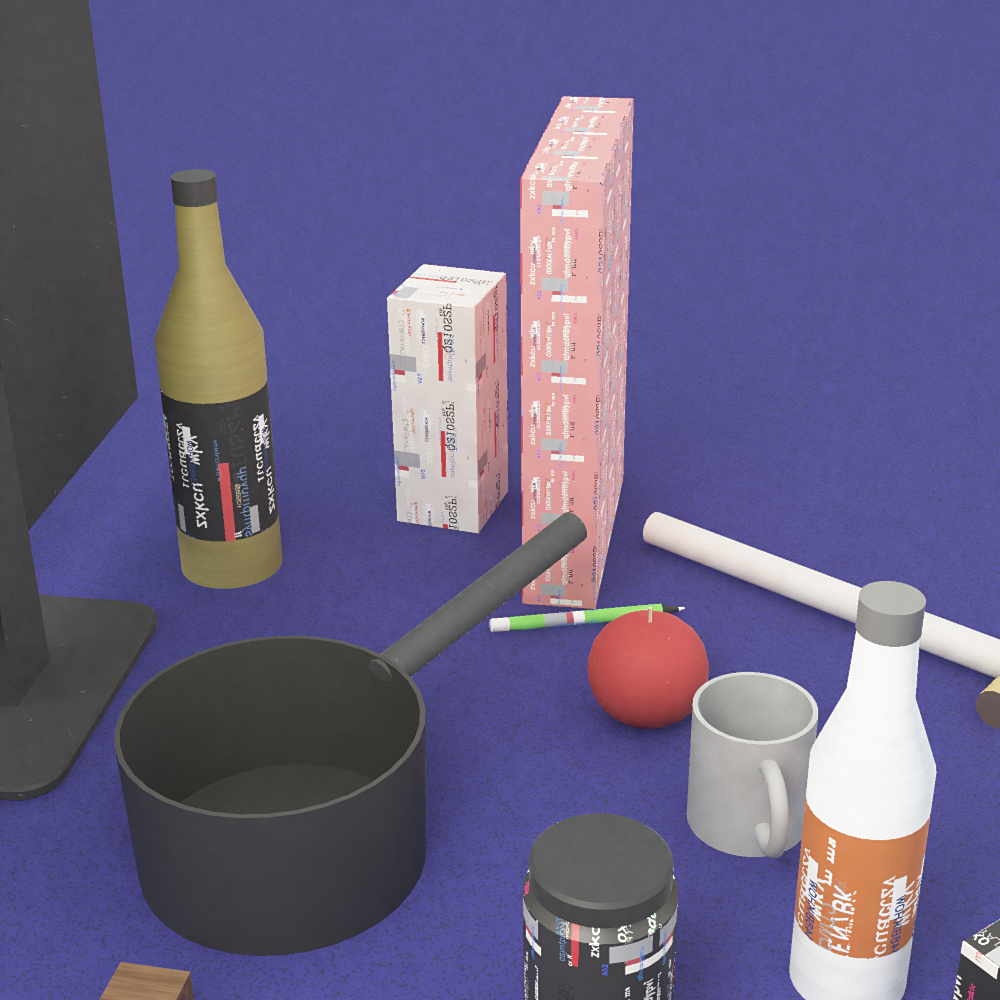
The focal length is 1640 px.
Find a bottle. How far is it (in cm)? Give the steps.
Pixel: (866, 814)
Edge pixels: (807, 786), (932, 799)
Size in pixels = √((932 − 807)² + (799 − 786)²) = 126 px
Actual size ≈ 5.8 cm
Distance from the camera = focal length × actual size ÷ size in pixels = 1640 × 5.8 ÷ 126 = 75.5 cm
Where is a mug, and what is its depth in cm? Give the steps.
Pixel: (749, 772)
Edge pixels: (744, 855), (757, 673)
Size in pixels = √((757 − 744)² + (855 − 673)²) = 182 px
Actual size ≈ 10.5 cm
Distance from the camera = focal length × actual size ÷ size in pixels = 1640 × 10.5 ÷ 182 = 94.6 cm
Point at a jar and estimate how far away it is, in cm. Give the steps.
Pixel: (599, 912)
Edge pixels: (523, 906), (677, 906)
Size in pixels = 677 − 523 = 154 px
Actual size ≈ 7.2 cm
Distance from the camera = focal length × actual size ÷ size in pixels = 1640 × 7.2 ÷ 154 = 76.7 cm
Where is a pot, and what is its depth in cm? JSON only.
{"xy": [291, 757], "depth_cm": 101.3}
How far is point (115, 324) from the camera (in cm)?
126.5
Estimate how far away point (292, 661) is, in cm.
98.2
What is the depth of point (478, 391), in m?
1.228
